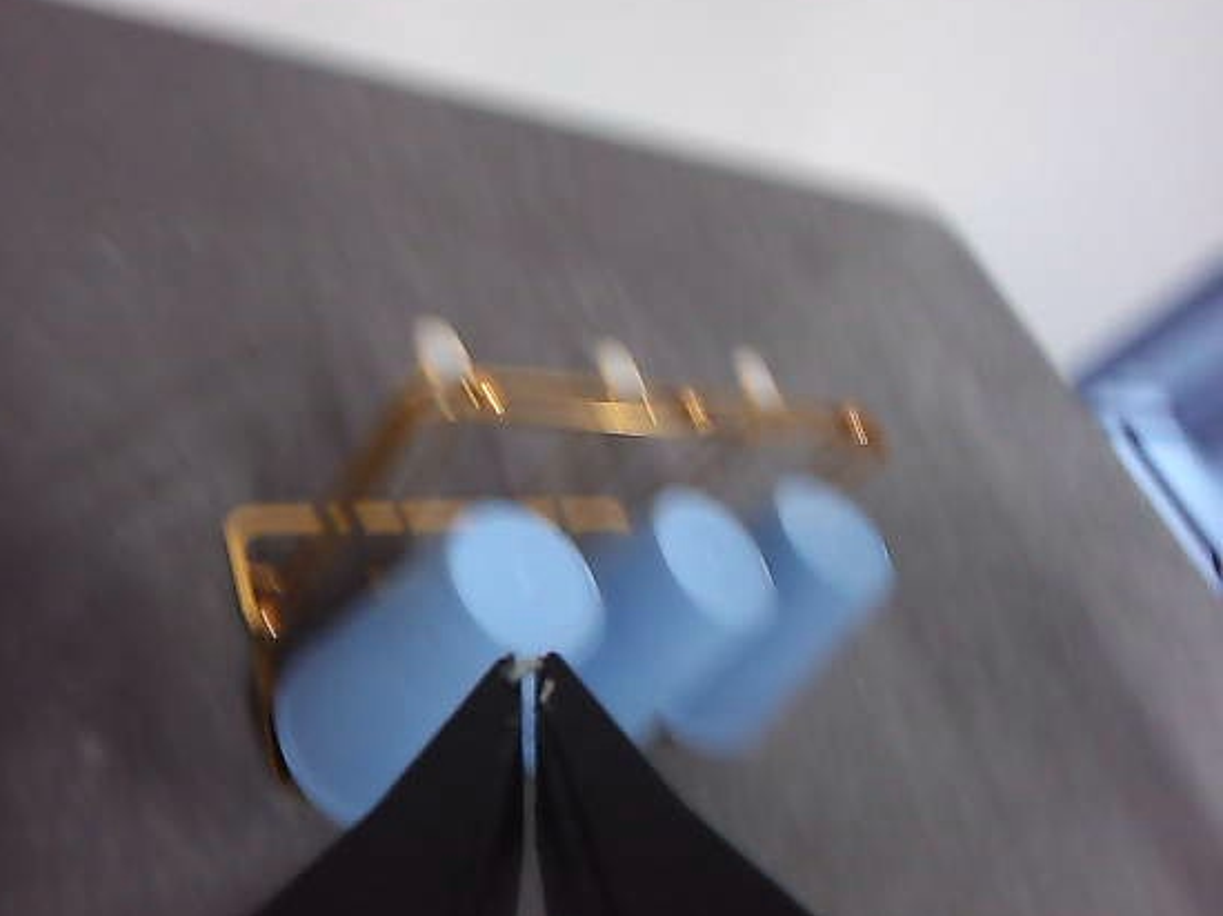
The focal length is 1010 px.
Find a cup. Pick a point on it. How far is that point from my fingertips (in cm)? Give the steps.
Where the fingertips would meet: at (536, 690), depth: about 12.3 cm
Cup: at (499, 590), depth: about 31.0 cm
Ahead = object depth - fingertip depth = 31.0 - 12.3 = 18.7 cm
Right of the fingertips: about -1.0 cm
Down from the fingertips: about 1.4 cm
Straight-line distance = sqrt(ahead^2 + right^2 + down^2) = sqrt(18.7^2 + (-1.0)^2 + 1.4^2) = 18.8 cm
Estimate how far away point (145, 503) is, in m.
0.444
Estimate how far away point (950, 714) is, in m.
0.623
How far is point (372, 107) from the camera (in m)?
0.717
